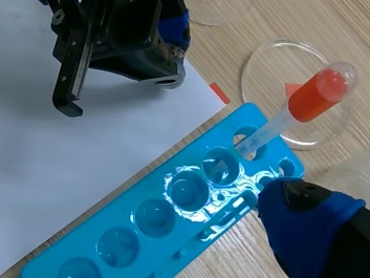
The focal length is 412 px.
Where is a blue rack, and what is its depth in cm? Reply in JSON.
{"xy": [154, 248], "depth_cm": 22.1}
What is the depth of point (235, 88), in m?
0.31
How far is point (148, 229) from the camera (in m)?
0.23
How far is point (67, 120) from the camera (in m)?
0.27
